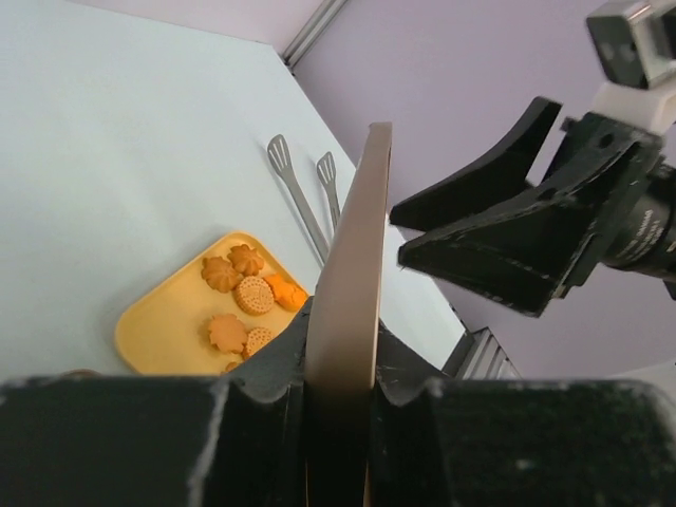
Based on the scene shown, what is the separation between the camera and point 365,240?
101 millimetres

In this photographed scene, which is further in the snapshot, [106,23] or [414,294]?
[414,294]

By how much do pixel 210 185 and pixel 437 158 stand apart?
0.468 metres

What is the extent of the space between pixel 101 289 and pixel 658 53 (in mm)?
423

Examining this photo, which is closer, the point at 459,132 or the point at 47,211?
the point at 47,211

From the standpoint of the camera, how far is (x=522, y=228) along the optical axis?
207 mm

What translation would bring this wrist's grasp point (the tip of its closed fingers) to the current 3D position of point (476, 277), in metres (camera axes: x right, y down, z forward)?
(0.075, -0.007, 0.073)

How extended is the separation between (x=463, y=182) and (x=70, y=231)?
345 millimetres

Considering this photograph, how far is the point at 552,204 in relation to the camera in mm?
198

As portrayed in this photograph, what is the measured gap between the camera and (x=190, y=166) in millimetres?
520

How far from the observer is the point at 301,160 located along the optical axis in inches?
27.86

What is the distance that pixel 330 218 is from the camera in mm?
679

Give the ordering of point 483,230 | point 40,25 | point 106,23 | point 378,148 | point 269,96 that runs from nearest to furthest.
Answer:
point 378,148
point 483,230
point 40,25
point 106,23
point 269,96

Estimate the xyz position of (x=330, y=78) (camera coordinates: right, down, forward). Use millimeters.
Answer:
(-24, -377, 872)

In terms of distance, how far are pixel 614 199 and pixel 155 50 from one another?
0.620 m

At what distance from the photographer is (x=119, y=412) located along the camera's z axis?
33 mm

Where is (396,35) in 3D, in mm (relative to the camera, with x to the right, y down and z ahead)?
(105, -424, 785)

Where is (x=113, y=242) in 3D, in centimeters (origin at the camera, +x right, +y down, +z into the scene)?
(-22.1, -1.4, 39.8)

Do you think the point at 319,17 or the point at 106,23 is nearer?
the point at 106,23

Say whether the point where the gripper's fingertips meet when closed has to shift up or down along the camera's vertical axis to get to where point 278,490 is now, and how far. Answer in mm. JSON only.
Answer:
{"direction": "down", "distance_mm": 19}

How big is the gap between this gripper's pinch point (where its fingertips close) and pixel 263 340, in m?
0.317

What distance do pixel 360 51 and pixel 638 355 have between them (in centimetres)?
78.0

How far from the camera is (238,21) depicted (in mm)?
724

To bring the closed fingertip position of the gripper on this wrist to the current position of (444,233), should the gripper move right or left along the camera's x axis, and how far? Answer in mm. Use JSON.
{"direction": "right", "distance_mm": 56}

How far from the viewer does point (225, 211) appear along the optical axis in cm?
52.2

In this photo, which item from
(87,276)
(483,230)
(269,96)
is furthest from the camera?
(269,96)

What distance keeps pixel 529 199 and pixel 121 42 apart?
0.576 meters
